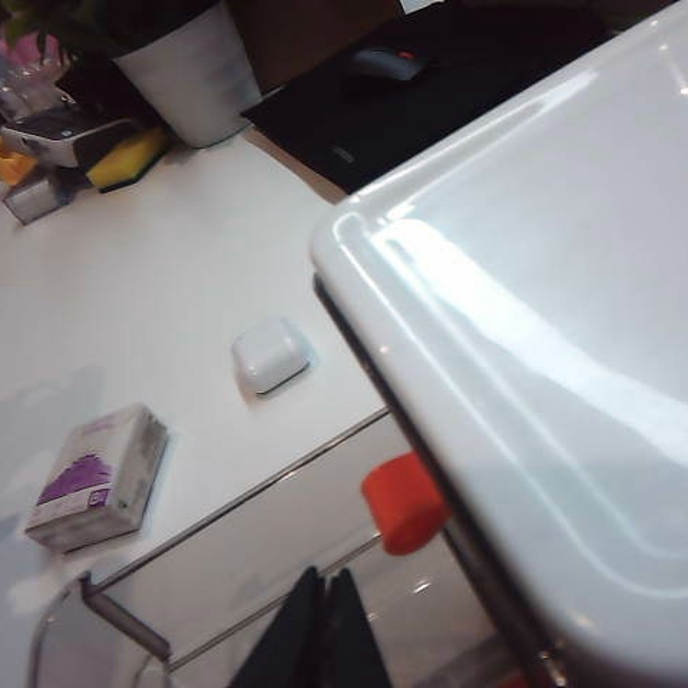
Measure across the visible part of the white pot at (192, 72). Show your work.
True span ≈ 13.0 cm
Edges: (155, 107), (245, 56)
Span in pixels = sqrt((245 - 155)^2 + (107 - 56)^2) = 103 px
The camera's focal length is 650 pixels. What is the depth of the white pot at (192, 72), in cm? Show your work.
Depth = focal length * true span / span in pixels = 650 * 13.0 / 103 = 82.0 cm
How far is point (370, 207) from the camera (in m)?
0.15
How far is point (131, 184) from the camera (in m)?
0.86
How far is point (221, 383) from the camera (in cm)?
42.4
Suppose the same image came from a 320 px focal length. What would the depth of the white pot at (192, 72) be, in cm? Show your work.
Depth = focal length * true span / span in pixels = 320 * 13.0 / 103 = 40.4 cm
